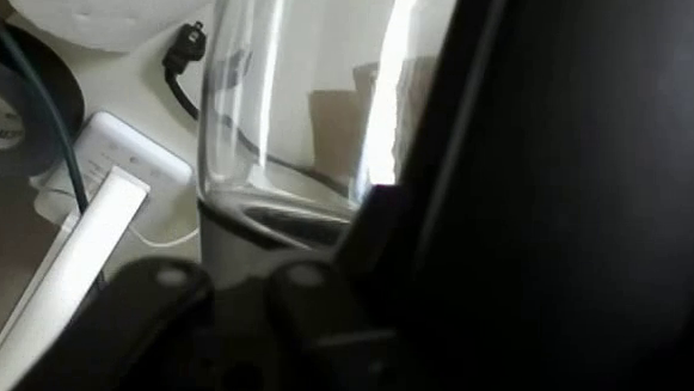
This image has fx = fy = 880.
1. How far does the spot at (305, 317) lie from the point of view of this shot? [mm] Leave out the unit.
114
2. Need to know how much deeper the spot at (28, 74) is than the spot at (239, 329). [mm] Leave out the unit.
608
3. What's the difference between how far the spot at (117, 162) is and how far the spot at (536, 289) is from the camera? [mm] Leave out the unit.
702
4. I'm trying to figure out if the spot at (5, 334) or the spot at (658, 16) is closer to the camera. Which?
spot at (658, 16)
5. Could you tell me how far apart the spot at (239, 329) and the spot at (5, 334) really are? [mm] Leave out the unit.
587
